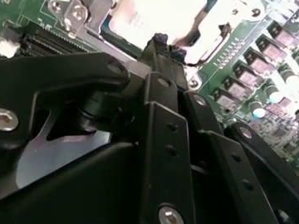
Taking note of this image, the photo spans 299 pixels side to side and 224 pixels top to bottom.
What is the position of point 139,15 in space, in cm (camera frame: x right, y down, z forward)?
(-0.5, -5.1, 17.1)

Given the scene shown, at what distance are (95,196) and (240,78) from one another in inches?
5.82

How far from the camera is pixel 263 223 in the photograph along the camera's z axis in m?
0.076

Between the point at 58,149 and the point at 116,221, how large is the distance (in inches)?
5.23

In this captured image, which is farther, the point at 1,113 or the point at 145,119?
the point at 145,119

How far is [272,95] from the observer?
204mm

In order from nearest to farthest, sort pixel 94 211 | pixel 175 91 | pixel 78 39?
pixel 94 211 < pixel 175 91 < pixel 78 39

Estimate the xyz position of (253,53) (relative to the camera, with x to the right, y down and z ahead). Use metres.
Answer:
(0.061, -0.034, 0.194)

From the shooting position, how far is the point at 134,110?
111mm

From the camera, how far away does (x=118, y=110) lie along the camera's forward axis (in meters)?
0.111

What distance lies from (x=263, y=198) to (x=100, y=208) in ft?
0.136

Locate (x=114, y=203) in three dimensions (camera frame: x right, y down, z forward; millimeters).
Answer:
(-7, 19, 70)

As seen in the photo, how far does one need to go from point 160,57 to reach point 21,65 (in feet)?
0.218

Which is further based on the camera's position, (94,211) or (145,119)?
(145,119)

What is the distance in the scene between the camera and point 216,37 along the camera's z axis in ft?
0.572

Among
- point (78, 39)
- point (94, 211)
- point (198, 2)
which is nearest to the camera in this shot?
point (94, 211)

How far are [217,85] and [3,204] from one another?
0.549 ft

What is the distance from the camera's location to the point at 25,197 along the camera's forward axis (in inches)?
2.45

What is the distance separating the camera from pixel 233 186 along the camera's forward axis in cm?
8.3

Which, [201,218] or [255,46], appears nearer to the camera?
[201,218]

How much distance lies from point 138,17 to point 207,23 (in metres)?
0.037

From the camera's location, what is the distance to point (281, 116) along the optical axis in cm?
22.4

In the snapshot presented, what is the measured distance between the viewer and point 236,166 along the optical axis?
91mm
